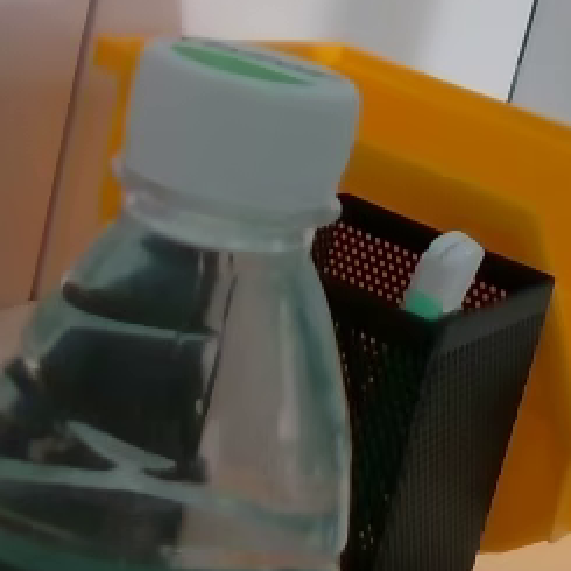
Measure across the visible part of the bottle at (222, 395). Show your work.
Physical size ~ 4.9 cm
Edges: (10, 361), (346, 415)
Apparent size = sqrt((346 - 10)**2 + (415 - 361)**2) = 340 px
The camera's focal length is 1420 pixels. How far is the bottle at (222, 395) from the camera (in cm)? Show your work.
Distance from the camera = focal length * physical size / apparent size = 1420 * 4.9 / 340 = 20.5 cm
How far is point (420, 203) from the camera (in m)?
0.42
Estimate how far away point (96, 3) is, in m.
0.53
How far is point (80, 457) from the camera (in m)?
0.19
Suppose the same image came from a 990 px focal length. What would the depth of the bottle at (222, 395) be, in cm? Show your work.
Distance from the camera = focal length * physical size / apparent size = 990 * 4.9 / 340 = 14.3 cm
